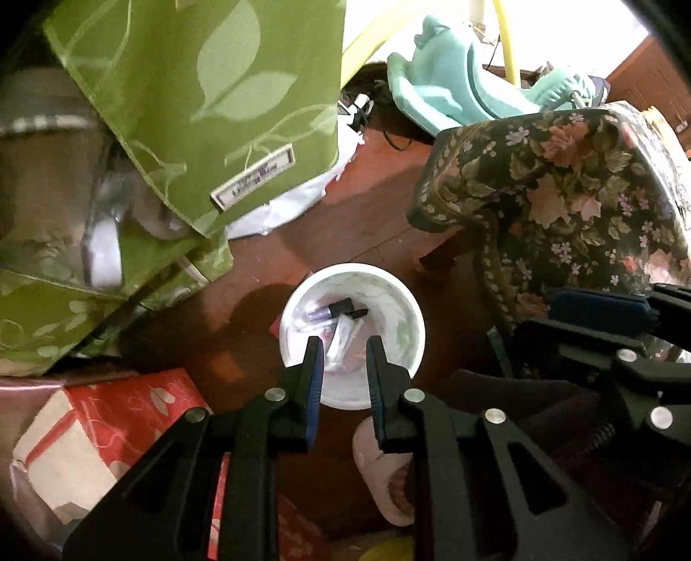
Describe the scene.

A gripper with two dark jaws points down at a round white container on a reddish-brown floor, with a few small items inside it. Around it are green leaf-patterned fabric, a dark floral cloth and a red patterned item. A turquoise object and a curved yellow piece are near the top.

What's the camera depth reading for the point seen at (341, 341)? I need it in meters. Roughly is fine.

0.48 metres

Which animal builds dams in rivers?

The beaver.

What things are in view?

A round white container with small items in it, green leaf-print fabric, a dark floral cloth, a red patterned item, a turquoise object, a pale pink shoe-like item and a black gripper.

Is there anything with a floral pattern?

Yes, a dark cloth.

